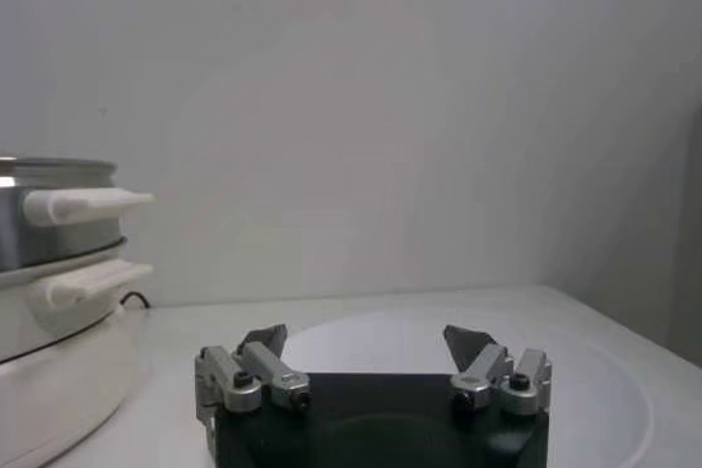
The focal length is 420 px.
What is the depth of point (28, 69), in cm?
65.4
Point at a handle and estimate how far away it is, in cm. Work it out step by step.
Location: (85, 204)
Edges: (87, 189), (89, 221)
Span in the image = sqrt((89 - 87)^2 + (221 - 189)^2) = 32 px
Actual span ≈ 2.3 cm
Distance = focal length * actual span / span in the image = 420 * 2.3 / 32 = 30.2 cm
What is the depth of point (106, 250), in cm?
34.1
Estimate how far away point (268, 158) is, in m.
0.658
